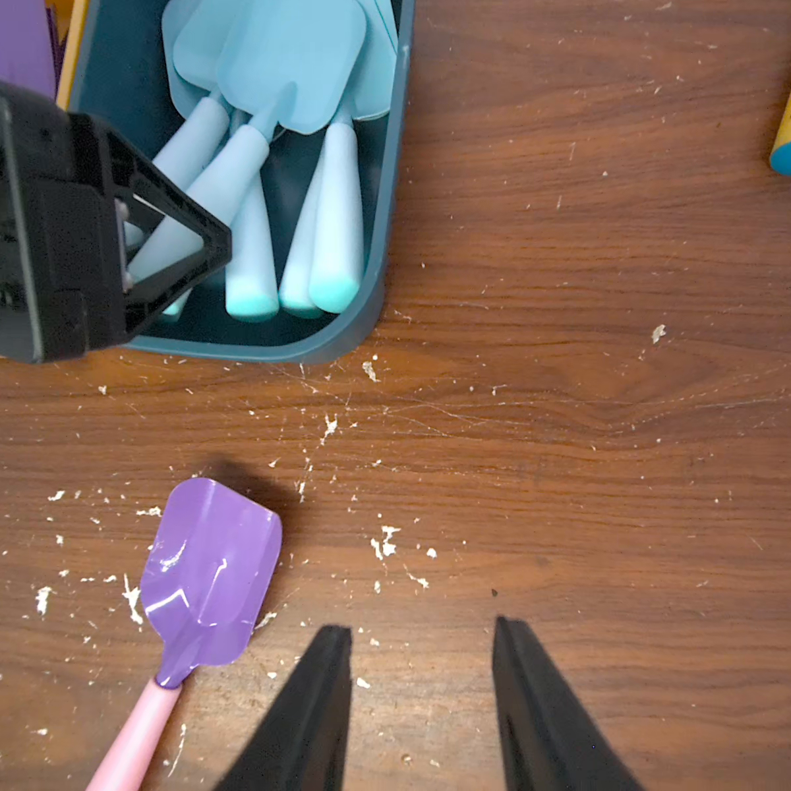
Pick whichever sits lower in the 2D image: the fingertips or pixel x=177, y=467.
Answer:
The fingertips are lower in the 2D image.
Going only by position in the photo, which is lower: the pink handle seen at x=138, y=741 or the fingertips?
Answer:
The pink handle seen at x=138, y=741 is lower in the photo.
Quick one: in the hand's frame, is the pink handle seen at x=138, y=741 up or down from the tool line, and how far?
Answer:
The up/down move of the end effector in its own frame that lines it up with the pink handle seen at x=138, y=741 is 16.1 cm down.
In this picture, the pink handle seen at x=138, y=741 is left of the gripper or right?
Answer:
Relative to the gripper, the pink handle seen at x=138, y=741 is on the left.
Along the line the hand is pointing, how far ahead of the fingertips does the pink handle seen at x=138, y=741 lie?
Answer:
Along the tool axis, the pink handle seen at x=138, y=741 sits beyond the tool tip by 6.7 cm.
